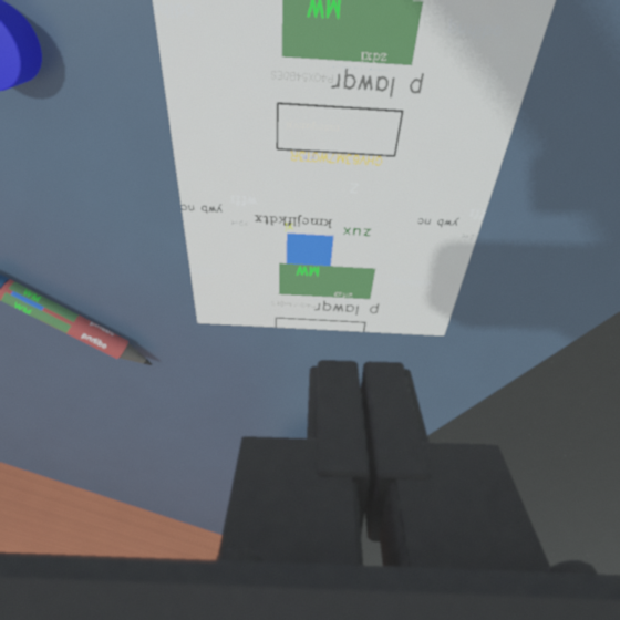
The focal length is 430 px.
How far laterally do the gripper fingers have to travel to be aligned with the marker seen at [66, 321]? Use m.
For the marker seen at [66, 321]: 0.212m left.
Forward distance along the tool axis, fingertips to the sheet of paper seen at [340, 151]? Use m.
0.214m forward.
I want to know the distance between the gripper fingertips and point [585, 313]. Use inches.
It's 13.2in.
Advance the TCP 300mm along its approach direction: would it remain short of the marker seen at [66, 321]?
No
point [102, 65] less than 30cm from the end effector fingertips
Yes
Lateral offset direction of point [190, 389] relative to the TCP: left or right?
I'd say left.
